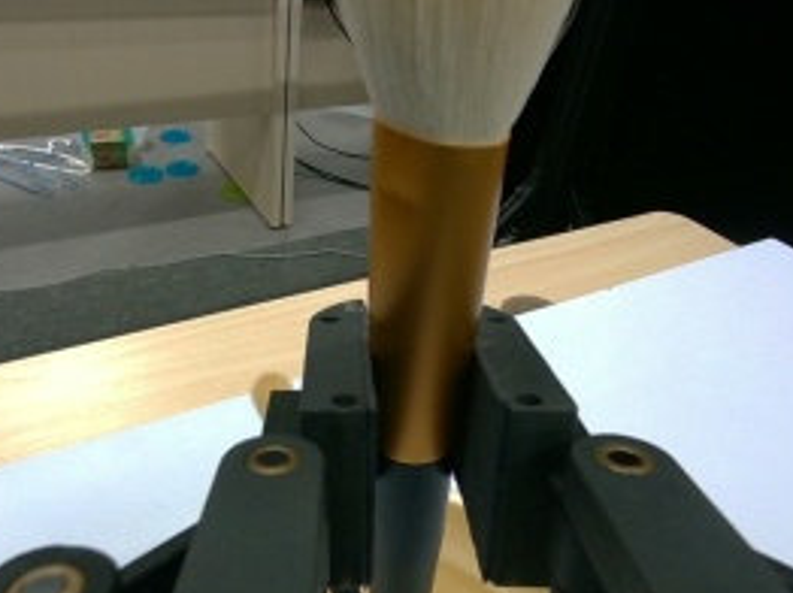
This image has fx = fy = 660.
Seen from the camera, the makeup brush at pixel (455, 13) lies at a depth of 6 centimeters.
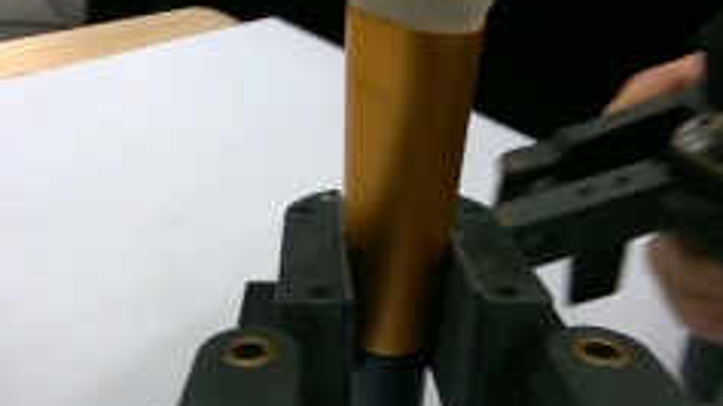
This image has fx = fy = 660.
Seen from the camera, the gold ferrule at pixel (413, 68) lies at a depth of 8 centimeters.
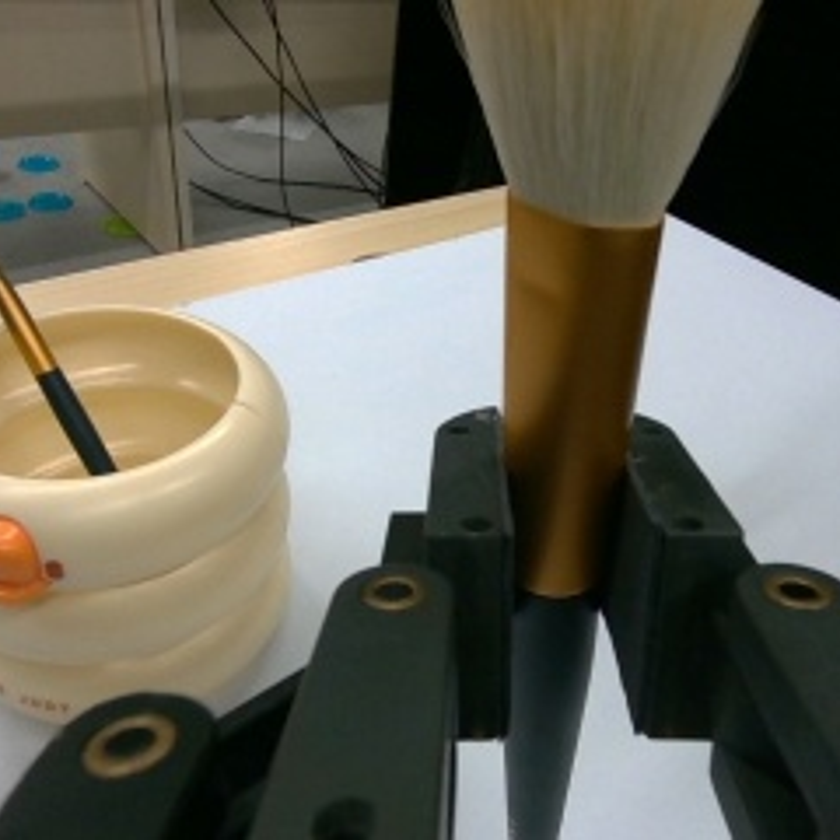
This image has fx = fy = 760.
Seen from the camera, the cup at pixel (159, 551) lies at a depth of 23 centimeters.
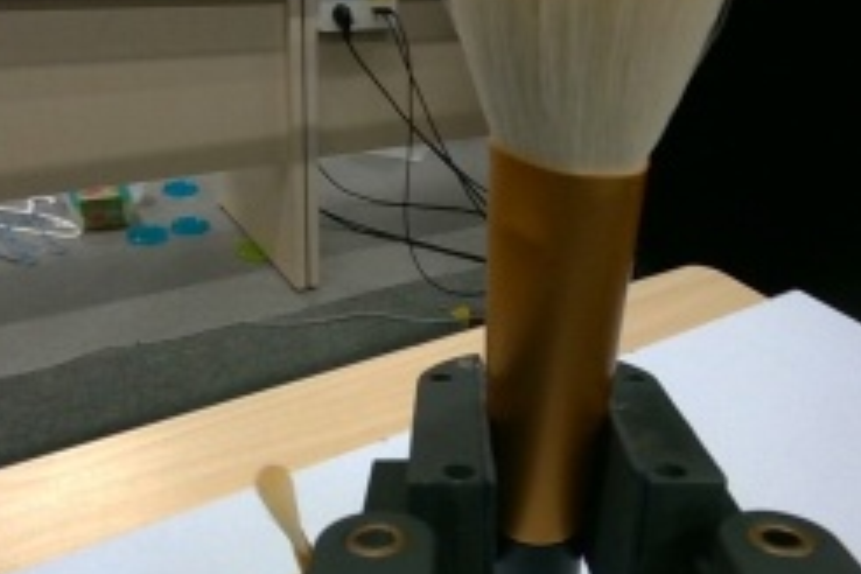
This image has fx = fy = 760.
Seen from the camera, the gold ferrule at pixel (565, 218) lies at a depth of 8 centimeters.
